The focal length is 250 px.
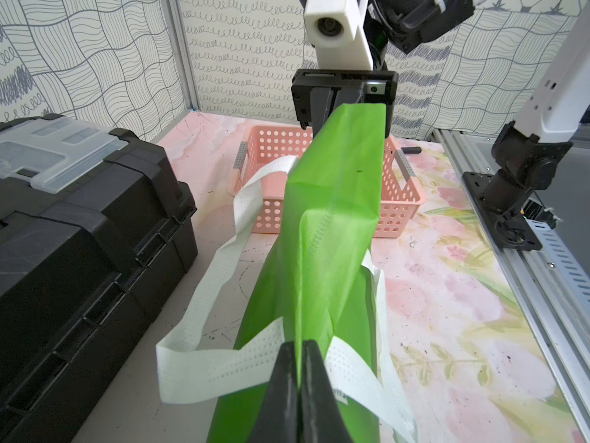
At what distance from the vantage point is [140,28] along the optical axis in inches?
21.35

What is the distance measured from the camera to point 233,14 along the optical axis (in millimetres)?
605

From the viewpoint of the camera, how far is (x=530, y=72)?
586 millimetres

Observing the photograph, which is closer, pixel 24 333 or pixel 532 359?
pixel 24 333

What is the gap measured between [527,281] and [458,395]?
0.224 meters

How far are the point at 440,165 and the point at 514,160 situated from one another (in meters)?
0.195

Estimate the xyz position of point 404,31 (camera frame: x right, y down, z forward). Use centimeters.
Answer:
(11.3, -18.4, 25.2)

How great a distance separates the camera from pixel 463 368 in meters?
0.296

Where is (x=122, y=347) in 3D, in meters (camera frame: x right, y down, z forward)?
(-0.182, 0.124, 0.267)

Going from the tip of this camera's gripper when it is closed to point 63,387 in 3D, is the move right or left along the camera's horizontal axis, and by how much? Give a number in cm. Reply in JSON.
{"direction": "left", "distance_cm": 18.2}

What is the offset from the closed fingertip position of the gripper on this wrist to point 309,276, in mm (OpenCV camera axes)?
(5, -27, 6)

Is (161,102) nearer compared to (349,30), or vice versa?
(349,30)

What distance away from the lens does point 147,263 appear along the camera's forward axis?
253 mm

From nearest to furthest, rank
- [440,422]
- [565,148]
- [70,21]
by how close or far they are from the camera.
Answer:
[440,422] < [565,148] < [70,21]

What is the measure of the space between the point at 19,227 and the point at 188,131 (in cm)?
51.3

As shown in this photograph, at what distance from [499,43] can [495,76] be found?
7.0 centimetres

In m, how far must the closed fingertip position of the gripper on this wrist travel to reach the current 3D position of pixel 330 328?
0.016

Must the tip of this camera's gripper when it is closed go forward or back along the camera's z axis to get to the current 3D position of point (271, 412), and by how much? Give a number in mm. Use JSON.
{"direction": "back", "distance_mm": 32}

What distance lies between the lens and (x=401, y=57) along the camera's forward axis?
0.604 metres

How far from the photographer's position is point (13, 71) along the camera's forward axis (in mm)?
340

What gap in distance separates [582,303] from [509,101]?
511 millimetres

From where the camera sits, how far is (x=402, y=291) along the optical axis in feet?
1.180

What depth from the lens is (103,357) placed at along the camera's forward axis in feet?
0.796

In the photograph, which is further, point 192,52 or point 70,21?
point 192,52

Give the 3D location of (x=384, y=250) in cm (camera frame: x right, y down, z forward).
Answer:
(14.6, 4.4, 40.9)

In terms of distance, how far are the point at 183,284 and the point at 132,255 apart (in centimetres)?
12.3

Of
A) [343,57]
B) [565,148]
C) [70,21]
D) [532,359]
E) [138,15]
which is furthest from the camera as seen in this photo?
[138,15]
